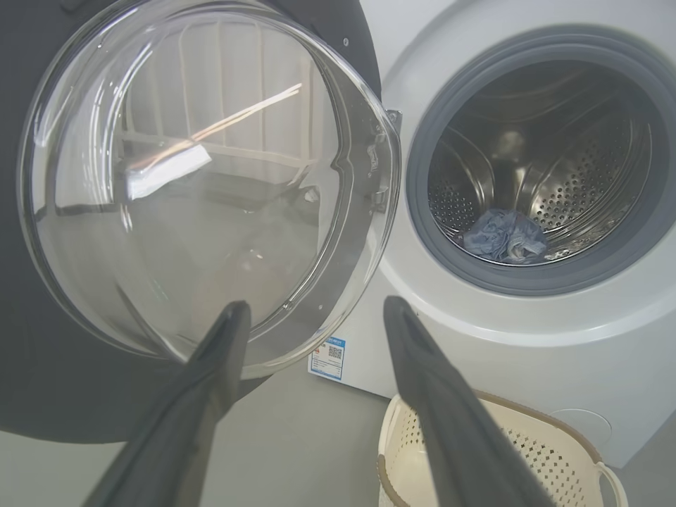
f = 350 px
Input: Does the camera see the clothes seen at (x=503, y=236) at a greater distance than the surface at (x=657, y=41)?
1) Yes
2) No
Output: 1) Yes
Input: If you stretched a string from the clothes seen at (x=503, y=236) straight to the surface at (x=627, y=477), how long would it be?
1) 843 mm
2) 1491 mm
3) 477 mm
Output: 3) 477 mm
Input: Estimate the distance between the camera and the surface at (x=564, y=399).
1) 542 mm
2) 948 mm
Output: 1) 542 mm
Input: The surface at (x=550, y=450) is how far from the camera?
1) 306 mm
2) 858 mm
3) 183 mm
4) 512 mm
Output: 4) 512 mm
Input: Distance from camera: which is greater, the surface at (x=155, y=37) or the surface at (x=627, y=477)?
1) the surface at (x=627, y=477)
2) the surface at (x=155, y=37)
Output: 1) the surface at (x=627, y=477)
